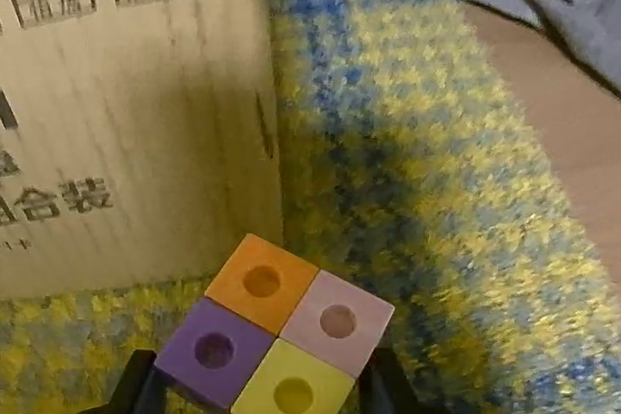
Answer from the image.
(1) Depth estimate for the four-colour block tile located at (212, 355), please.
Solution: ~4.4in
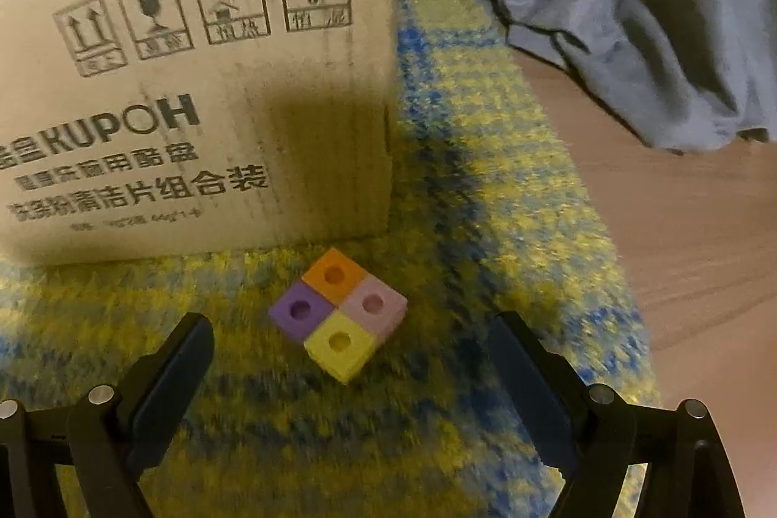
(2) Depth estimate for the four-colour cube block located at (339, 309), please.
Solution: ~5.6in
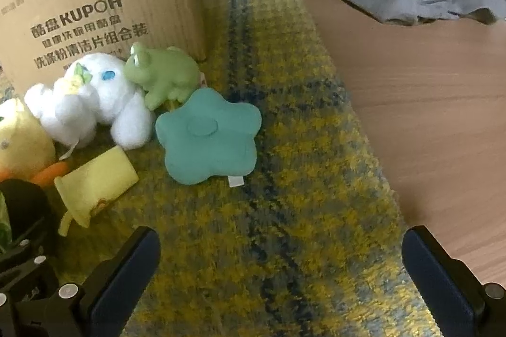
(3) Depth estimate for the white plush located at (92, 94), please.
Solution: ~7.4in
